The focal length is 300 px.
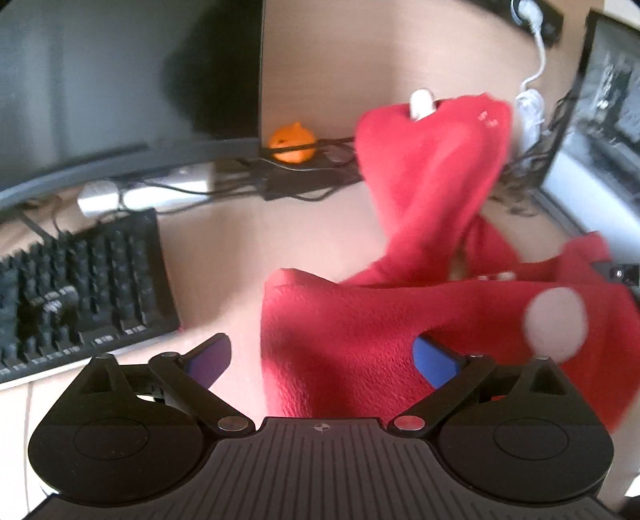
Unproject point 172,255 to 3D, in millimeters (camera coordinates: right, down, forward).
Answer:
(-145, -11, 268)

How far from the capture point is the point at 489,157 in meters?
0.234

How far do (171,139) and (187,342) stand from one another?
0.162 m

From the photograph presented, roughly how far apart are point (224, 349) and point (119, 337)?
117 mm

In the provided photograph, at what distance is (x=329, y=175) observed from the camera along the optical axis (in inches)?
13.98

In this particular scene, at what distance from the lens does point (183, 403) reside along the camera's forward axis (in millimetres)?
68

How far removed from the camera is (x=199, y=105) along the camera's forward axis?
0.198m

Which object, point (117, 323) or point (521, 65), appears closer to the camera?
point (117, 323)

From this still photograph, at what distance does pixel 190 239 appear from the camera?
286 millimetres

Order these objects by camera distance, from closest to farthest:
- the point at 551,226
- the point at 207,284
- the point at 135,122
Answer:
1. the point at 135,122
2. the point at 207,284
3. the point at 551,226

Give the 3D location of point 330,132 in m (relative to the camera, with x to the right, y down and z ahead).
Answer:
(0.010, -0.178, 0.374)

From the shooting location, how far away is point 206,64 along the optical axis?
177 mm

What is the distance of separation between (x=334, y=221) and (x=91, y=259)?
0.251 meters

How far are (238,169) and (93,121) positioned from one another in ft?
0.652

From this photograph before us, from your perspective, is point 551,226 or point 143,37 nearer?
point 143,37

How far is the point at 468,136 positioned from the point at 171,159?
25.4 cm

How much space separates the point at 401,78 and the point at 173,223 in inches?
13.30

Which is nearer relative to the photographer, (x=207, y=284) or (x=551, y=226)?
(x=207, y=284)

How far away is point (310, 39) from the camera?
10.91 inches

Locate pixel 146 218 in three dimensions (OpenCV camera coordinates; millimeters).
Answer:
(-162, -45, 243)

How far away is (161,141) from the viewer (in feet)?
0.674

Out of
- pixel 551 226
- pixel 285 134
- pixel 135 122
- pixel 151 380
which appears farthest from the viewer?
pixel 551 226

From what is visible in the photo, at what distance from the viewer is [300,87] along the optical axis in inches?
12.59
